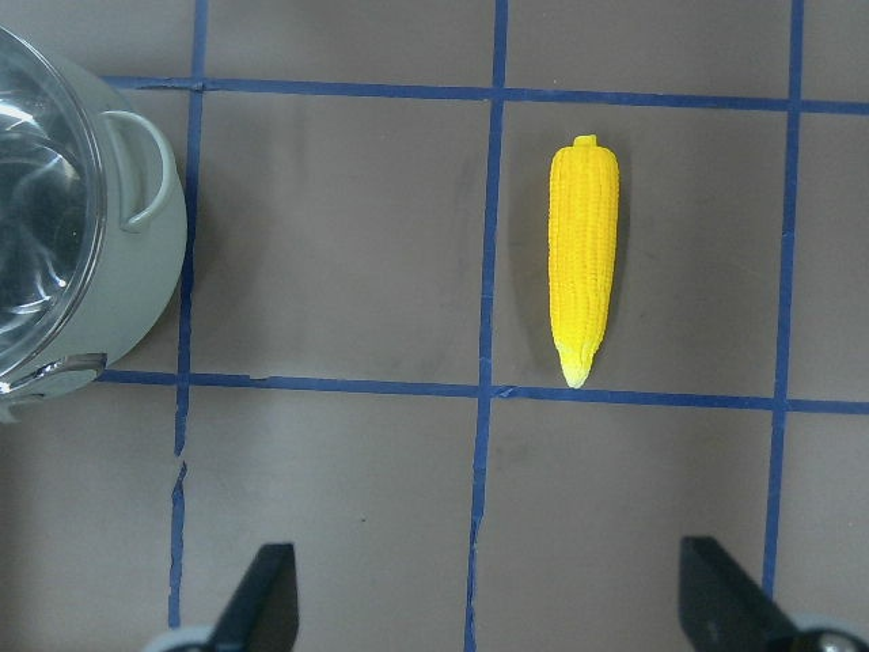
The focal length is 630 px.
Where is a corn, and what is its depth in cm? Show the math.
Location: (584, 177)
Edge pixels: (578, 386), (585, 136)
Size in pixels = √((585 - 578)² + (386 - 136)²) = 250 px
Actual size ≈ 18.9 cm
Depth = focal length · actual size / size in pixels = 630 · 18.9 / 250 = 47.6 cm
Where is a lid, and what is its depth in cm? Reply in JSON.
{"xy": [52, 200], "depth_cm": 47.4}
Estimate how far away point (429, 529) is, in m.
0.517
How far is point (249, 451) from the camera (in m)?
0.518
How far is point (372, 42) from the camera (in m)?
0.505
